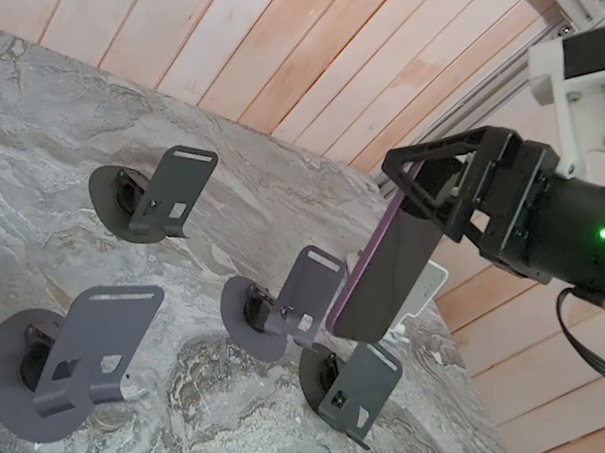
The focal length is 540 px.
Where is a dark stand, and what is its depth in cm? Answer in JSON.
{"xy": [145, 208], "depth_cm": 45.7}
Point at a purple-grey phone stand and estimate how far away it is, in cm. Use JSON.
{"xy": [49, 364], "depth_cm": 30.1}
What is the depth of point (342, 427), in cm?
50.6
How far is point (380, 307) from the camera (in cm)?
42.1
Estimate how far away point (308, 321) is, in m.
0.486
